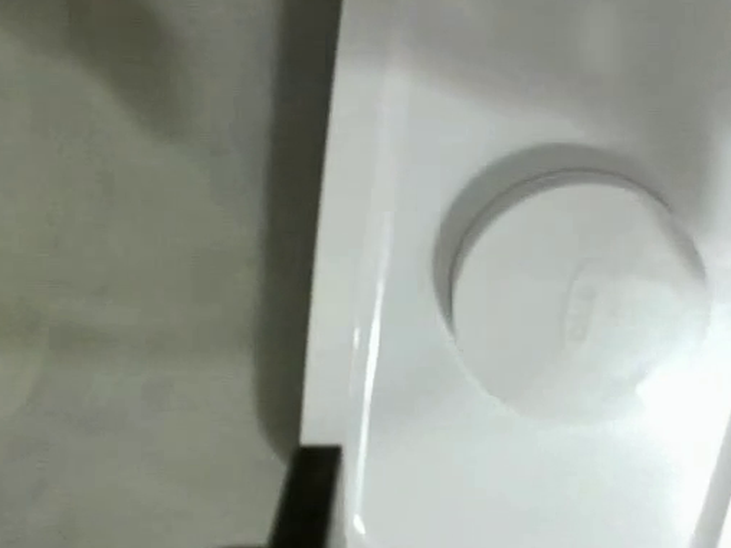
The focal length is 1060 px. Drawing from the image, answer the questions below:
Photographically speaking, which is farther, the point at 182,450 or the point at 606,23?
the point at 182,450

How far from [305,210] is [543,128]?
5.7cm

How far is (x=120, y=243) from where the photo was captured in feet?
0.823

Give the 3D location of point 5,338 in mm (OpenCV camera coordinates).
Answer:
(-86, 16, 260)

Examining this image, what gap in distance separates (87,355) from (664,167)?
14.3 cm

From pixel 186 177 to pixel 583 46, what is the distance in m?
0.092

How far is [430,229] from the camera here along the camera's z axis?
241 mm

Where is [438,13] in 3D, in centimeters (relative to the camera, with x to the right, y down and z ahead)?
(1.5, -5.4, 22.4)

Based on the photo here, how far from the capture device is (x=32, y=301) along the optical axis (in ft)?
0.842

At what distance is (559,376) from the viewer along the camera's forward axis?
0.247m

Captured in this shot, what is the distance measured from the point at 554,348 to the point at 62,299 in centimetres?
11.7

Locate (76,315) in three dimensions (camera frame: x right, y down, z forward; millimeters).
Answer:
(-68, 10, 257)

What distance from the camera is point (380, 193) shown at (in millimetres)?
238

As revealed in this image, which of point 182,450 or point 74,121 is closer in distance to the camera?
point 74,121

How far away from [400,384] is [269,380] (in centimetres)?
3.2

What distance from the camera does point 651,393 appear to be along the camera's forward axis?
9.76 inches

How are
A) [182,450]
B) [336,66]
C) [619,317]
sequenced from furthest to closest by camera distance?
[182,450] > [619,317] > [336,66]

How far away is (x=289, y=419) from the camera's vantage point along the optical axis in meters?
0.261

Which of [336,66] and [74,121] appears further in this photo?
[74,121]

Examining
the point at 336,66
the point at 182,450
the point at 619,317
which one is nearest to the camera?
the point at 336,66

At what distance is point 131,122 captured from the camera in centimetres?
24.2

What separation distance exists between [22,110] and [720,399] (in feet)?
0.571

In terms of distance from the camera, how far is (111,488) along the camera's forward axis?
27.0 centimetres
